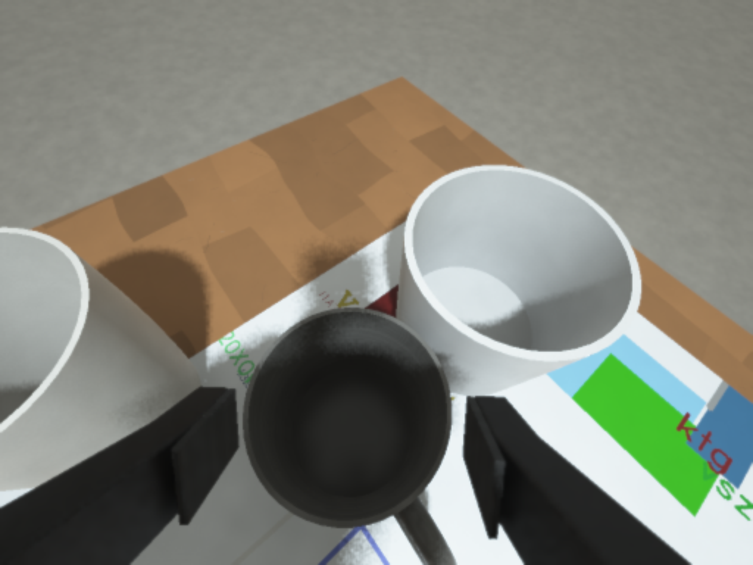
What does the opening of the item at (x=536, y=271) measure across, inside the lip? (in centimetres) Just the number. 9.8
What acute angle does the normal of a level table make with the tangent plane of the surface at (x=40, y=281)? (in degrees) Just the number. 2
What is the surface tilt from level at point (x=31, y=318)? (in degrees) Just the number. 86
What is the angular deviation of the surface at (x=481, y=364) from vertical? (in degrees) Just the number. 3
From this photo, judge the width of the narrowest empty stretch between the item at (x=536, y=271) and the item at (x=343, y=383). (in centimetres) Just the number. 0.9
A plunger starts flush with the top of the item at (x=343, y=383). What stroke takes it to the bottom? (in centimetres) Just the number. 7.9
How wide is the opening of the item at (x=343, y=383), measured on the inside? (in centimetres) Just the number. 7.4
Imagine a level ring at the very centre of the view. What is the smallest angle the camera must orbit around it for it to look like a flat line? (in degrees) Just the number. 60
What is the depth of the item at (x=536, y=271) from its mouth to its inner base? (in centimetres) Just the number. 8.7
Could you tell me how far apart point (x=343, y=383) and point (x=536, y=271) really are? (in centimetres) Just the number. 14.0
